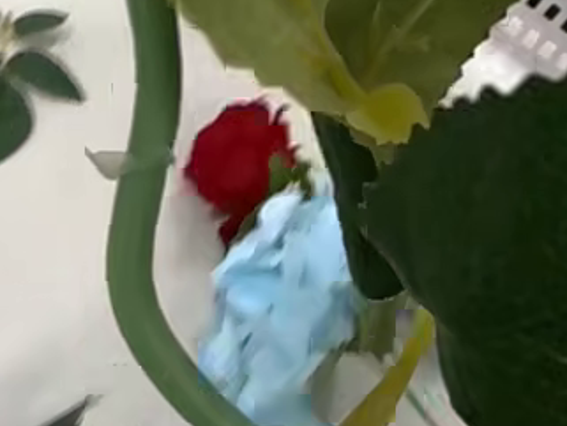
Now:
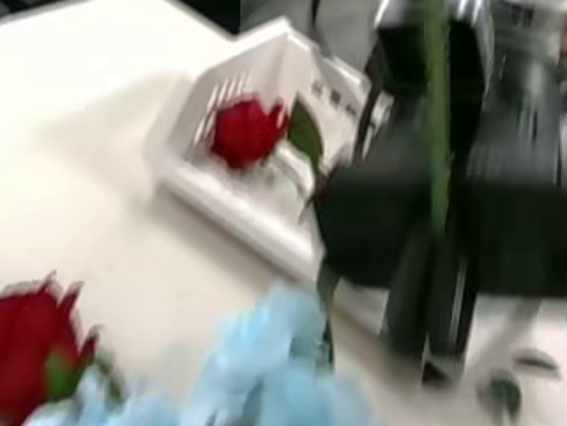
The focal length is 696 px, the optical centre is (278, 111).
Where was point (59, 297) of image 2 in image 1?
[271, 113]
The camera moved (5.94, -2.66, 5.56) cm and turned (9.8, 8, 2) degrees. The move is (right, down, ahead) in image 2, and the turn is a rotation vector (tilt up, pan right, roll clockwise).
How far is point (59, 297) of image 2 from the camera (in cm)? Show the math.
Same point in image 1: (271, 113)
Lens distortion: small
Corrected for the turn = (271, 113) rotated by (-9.8, -8, -2) degrees = (174, 236)
Parallax in x = 174 - 59 = 115 px
Pixels from centre = 174 - 278 = -104 px
Depth = (focal length * move right - pixels from centre * move ahead) / parallax = (696 * 5.94 - (-104) * 5.56) / 115 = (4134.24 - (-578.24)) / 115 = 4712.48 / 115 = 41.0 cm
